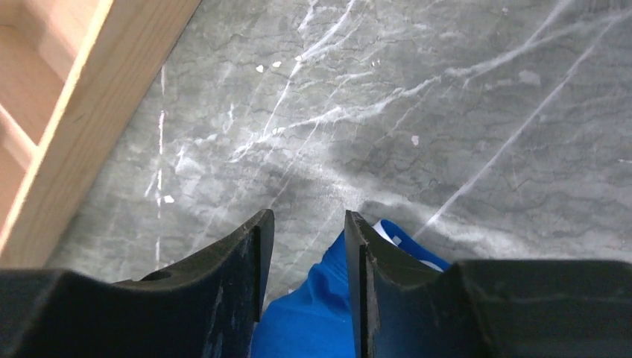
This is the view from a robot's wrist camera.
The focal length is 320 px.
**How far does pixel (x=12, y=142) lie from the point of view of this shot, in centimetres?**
27.6 cm

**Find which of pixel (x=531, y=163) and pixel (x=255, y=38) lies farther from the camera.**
Pixel (x=255, y=38)

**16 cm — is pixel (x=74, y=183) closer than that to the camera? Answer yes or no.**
No

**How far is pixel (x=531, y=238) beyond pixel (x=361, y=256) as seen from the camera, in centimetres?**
6.3 cm

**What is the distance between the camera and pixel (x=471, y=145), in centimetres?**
15.4 cm

